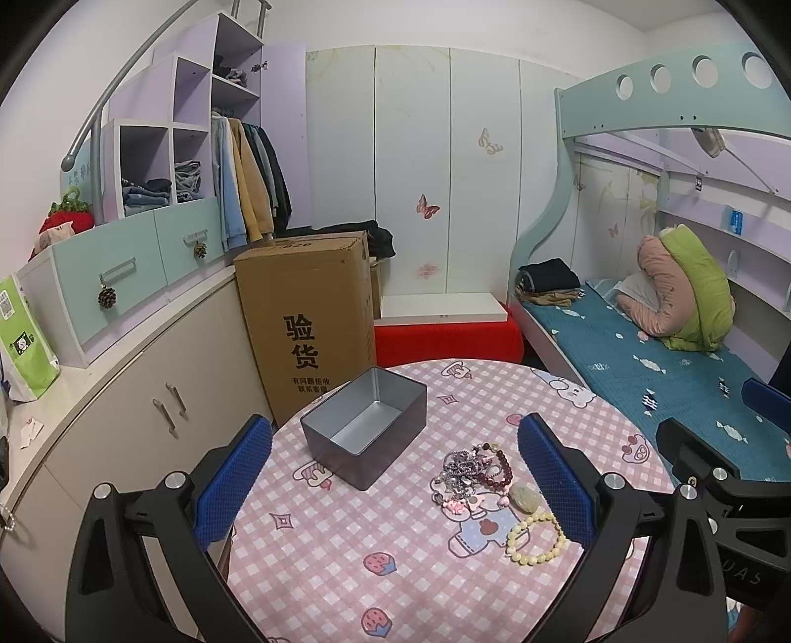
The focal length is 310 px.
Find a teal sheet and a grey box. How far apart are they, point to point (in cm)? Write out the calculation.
Teal sheet: pixel (652, 383), depth ~ 84.8 cm
Grey box: pixel (358, 432), depth ~ 41.0 cm
Gap across the image ~ 102.0 cm
Depth gap = 84.8 - 41.0 = 43.8 cm
Straight-line distance = sqrt(gap across the image**2 + depth gap**2) = sqrt(102.0**2 + 43.8**2) = 111.0 cm
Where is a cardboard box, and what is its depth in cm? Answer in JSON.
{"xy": [303, 289], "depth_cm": 97.9}
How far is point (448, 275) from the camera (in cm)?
173.0
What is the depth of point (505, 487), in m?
0.309
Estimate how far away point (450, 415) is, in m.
0.436
